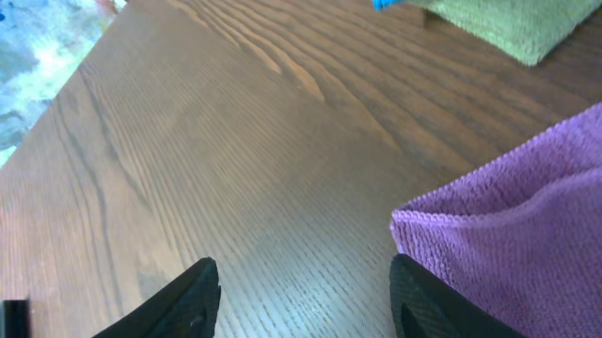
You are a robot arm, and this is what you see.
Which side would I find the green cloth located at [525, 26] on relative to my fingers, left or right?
right
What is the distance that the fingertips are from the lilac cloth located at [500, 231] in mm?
92mm
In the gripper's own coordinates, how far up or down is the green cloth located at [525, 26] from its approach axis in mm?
up by 73mm
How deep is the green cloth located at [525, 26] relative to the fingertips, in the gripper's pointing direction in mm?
103mm
